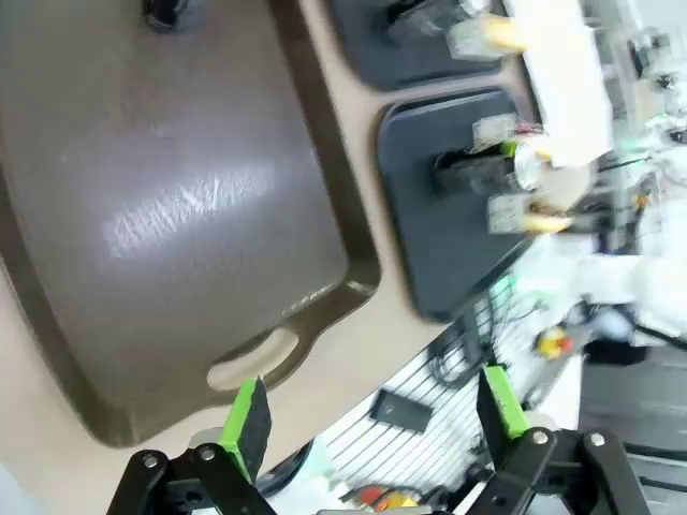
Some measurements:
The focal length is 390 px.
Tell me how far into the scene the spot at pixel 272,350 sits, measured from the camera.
12.5 inches

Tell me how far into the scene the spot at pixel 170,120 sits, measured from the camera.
10.2 inches

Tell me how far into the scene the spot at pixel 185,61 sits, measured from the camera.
10.2 inches

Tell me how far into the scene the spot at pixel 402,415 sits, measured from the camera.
24.9 inches

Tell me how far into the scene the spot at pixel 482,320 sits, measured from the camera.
30.6 inches

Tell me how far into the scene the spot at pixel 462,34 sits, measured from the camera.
17.1 inches

